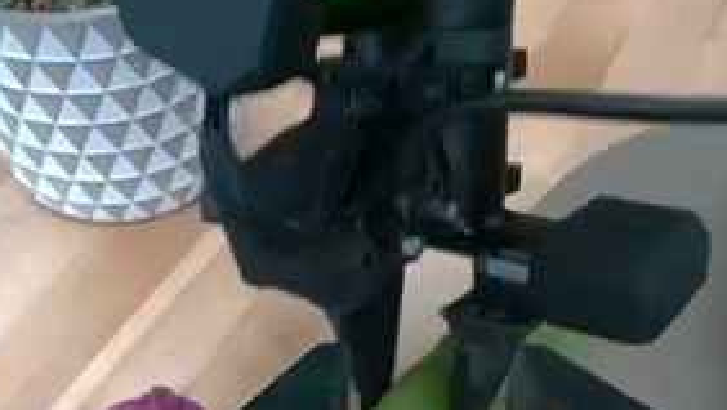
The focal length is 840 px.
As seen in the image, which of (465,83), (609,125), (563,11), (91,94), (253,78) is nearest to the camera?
(253,78)

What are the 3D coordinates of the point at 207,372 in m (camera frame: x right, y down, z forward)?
(-0.073, 0.078, 0.383)

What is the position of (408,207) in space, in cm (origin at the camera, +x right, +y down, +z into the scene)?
(1.3, 0.1, 25.3)

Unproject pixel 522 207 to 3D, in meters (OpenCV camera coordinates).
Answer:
(0.086, 0.002, 0.457)

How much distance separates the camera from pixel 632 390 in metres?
0.38

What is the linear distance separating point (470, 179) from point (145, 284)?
0.22 meters

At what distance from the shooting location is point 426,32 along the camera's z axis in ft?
0.75

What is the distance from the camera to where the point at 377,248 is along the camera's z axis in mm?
249

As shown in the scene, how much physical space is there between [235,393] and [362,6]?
218mm

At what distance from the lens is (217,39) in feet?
0.67

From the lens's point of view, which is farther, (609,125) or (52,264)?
(609,125)

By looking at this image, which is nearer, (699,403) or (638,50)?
(699,403)

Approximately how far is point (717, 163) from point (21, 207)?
39.2 cm

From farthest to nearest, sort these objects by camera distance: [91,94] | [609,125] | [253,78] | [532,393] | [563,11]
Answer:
[563,11]
[609,125]
[91,94]
[253,78]
[532,393]

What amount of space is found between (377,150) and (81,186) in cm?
22.6

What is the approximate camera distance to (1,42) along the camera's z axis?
35.7cm

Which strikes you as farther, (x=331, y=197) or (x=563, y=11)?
(x=563, y=11)

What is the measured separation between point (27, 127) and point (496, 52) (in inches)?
9.76

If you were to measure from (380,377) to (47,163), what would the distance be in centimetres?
20.4

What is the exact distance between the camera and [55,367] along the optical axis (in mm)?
379

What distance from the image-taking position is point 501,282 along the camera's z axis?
26.1 cm

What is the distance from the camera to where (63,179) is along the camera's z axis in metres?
0.41

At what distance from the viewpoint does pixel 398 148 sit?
0.798 ft
